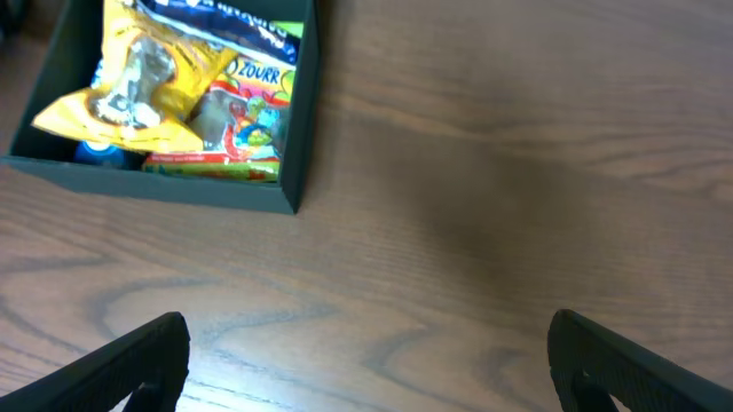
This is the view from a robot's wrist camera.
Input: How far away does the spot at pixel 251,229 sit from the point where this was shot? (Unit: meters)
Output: 0.329 meters
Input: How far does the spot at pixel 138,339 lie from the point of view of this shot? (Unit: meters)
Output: 0.078 meters
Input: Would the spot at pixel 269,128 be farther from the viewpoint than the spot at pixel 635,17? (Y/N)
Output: N
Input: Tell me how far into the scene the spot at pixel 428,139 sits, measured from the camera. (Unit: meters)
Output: 0.361 meters
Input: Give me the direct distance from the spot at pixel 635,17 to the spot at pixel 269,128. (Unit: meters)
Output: 0.423 meters
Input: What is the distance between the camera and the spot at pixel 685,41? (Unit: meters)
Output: 0.408 meters
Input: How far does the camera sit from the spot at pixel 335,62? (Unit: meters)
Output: 0.380 meters
